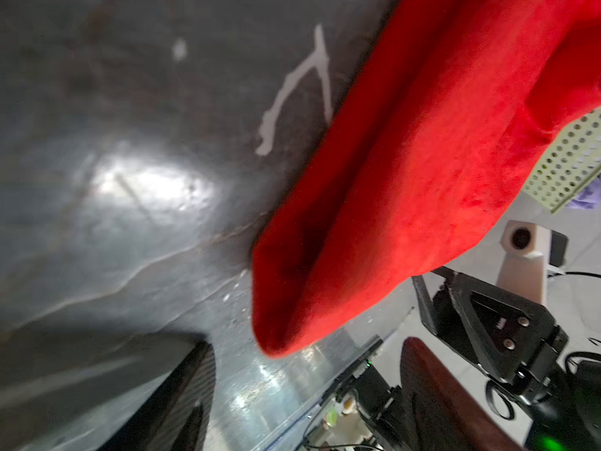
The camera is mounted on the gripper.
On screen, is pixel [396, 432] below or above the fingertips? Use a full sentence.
Pixel [396, 432] appears below the fingertips in the photo.

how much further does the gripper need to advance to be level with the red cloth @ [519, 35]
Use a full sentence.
The red cloth @ [519, 35] lies ahead of the gripper tips, along the gripper axis, by 1.0 inches.

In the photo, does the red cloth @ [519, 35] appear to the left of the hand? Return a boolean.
False

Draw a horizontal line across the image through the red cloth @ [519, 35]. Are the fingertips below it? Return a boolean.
True.

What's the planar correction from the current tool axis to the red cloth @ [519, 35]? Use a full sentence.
It's 2.3 inches right and 3.5 inches up in the gripper's frame.

